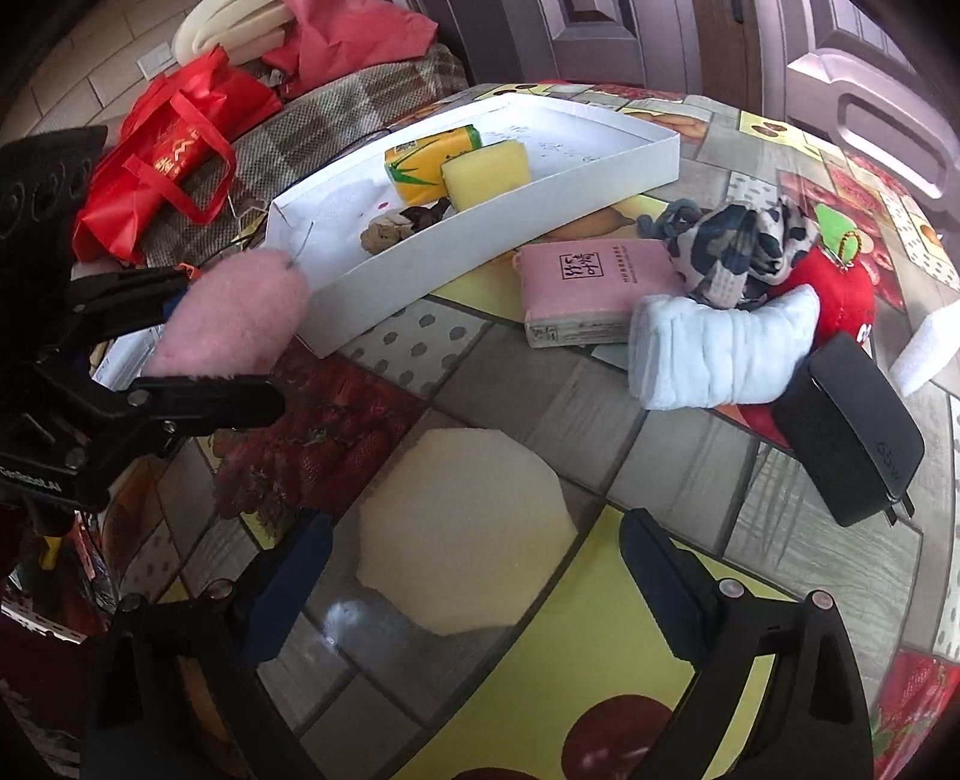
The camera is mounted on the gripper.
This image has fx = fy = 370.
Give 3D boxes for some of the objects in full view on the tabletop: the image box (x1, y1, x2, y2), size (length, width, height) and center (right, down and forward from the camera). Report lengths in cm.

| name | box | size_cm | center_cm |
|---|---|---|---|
| white folded cloth | [628, 285, 820, 410] | [8.7, 3.2, 4.3] | [9.6, -1.1, 11.6] |

